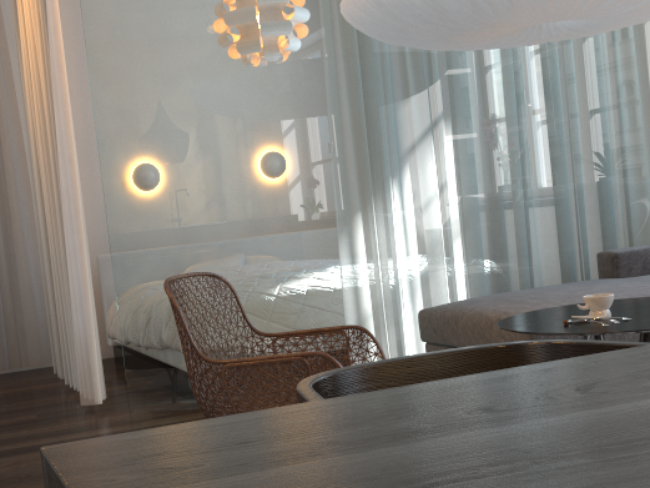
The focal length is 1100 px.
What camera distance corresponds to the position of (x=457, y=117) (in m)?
5.27

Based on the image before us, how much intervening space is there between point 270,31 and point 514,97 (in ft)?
4.13

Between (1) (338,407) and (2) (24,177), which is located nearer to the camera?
(1) (338,407)

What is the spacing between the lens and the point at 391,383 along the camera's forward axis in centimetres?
155

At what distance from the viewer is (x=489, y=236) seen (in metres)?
5.33

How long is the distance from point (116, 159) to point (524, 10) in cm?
189

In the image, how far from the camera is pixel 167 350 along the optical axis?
476 cm

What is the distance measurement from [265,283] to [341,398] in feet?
12.2

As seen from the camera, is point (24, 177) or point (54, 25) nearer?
point (54, 25)

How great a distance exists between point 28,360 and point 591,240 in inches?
154

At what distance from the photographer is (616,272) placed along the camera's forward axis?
203 inches

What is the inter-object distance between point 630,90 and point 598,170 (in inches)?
17.4

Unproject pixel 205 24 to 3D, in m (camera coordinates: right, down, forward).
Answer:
(-0.52, -0.96, 4.84)

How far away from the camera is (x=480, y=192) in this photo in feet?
17.4

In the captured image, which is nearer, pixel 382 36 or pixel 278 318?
pixel 382 36

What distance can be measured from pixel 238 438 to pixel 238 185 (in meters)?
3.86

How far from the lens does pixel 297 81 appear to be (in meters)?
4.99

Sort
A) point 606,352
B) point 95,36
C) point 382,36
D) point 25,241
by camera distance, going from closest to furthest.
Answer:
point 606,352
point 382,36
point 95,36
point 25,241

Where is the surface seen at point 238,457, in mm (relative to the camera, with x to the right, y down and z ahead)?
(-77, 191, 979)

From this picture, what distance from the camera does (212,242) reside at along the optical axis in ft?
15.9

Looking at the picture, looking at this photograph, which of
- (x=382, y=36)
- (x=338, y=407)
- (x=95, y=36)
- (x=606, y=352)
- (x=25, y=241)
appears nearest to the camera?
(x=338, y=407)

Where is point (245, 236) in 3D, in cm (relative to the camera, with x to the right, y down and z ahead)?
(-36, -3, 489)

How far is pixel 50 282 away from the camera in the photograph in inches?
260
